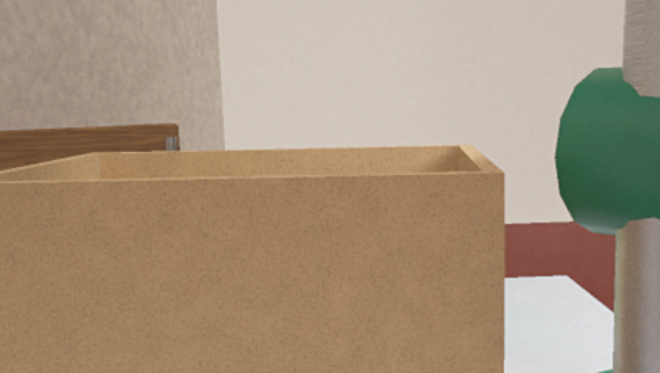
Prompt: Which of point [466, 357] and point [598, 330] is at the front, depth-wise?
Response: point [466, 357]

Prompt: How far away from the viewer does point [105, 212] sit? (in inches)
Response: Somewhere near 15.5 in.

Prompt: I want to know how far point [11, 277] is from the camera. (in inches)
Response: Looks like 15.9 in.

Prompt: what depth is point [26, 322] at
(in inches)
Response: Roughly 16.0 in from the viewpoint.

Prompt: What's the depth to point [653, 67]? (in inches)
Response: Approximately 13.9 in.

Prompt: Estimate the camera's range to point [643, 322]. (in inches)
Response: I'd estimate 14.6 in.

